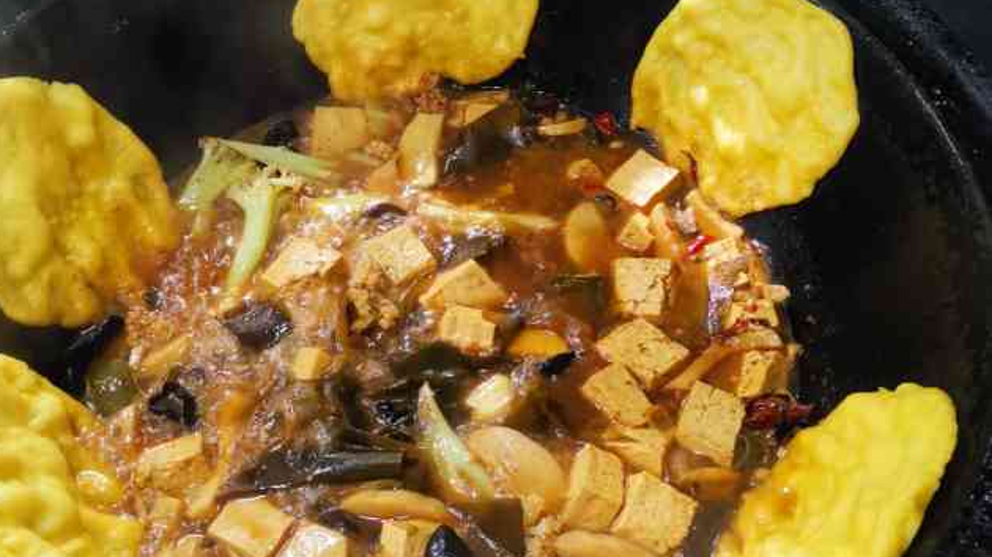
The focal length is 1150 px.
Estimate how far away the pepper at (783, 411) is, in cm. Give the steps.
Opposite edges: (745, 409), (812, 417)
Actual span ≈ 2.6 cm
Span in pixels = √((812 - 745)² + (417 - 409)²) = 67 px
Distance = focal length × actual span / span in pixels = 1150 × 2.6 / 67 = 44.6 cm
